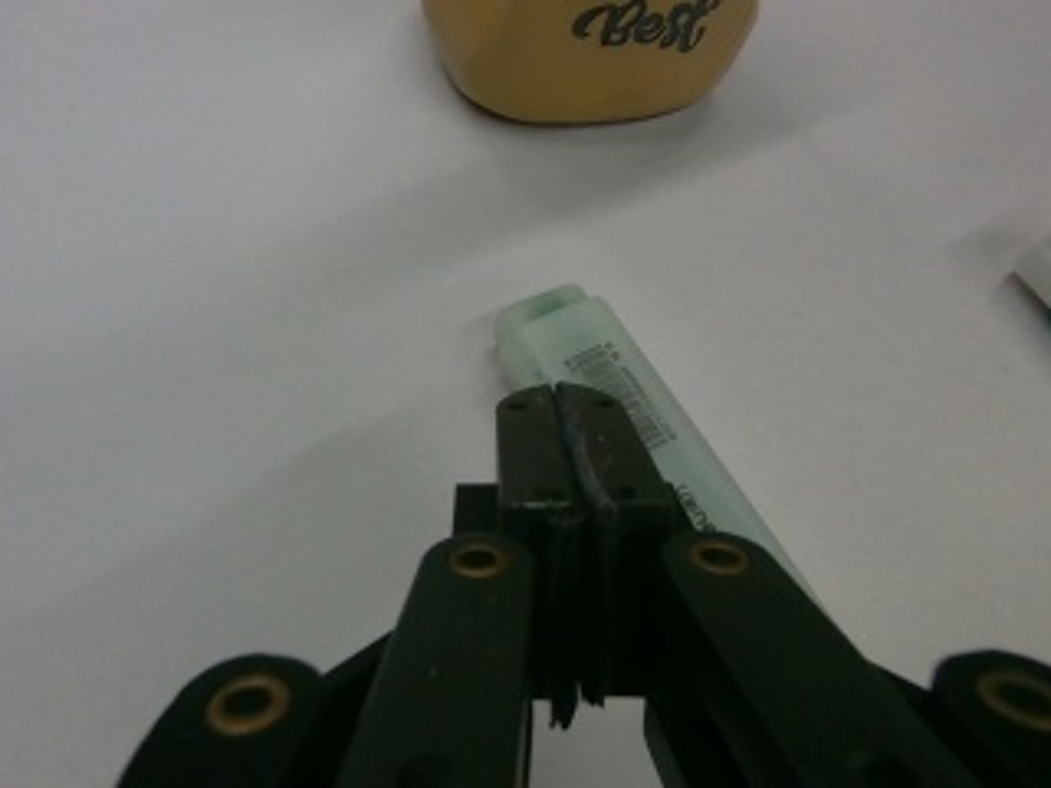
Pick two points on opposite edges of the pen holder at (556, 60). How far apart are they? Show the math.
Actual span ≈ 7.2 cm
Opposite edges: (441, 62), (730, 62)
Span in pixels = 730 - 441 = 289 px
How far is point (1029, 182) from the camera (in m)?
0.196
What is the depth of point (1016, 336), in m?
0.170
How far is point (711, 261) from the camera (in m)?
0.170
